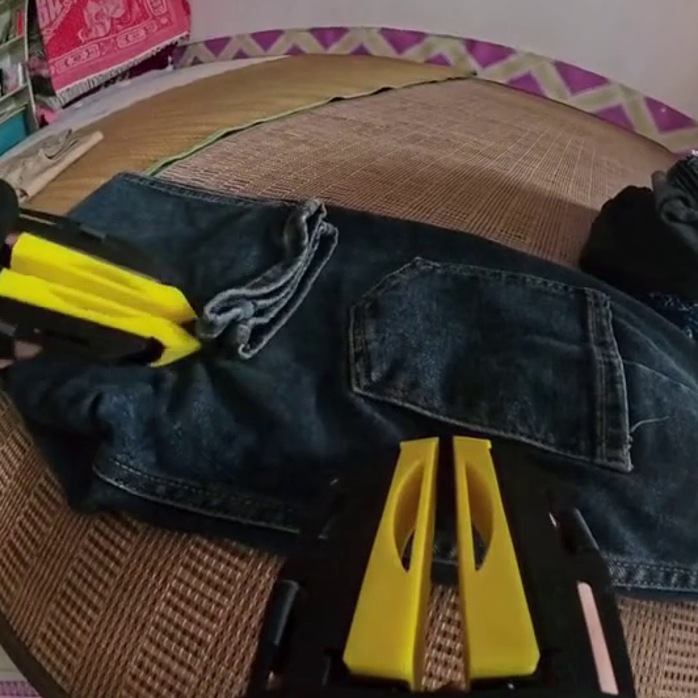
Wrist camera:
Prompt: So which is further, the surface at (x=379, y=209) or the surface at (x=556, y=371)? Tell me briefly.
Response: The surface at (x=379, y=209) is deeper.

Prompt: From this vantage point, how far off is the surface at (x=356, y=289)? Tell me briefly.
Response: About 39.8 cm.

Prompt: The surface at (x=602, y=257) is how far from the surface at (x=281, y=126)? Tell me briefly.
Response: About 85.9 cm, straight-line.

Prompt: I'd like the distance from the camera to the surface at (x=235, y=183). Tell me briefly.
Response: About 66.7 cm.

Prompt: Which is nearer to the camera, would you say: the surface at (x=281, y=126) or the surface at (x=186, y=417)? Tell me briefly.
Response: The surface at (x=186, y=417) is closer.

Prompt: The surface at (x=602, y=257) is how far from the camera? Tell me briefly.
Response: The depth is 44.3 cm.

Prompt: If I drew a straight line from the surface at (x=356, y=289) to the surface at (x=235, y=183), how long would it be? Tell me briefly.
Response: Approximately 42.8 cm.

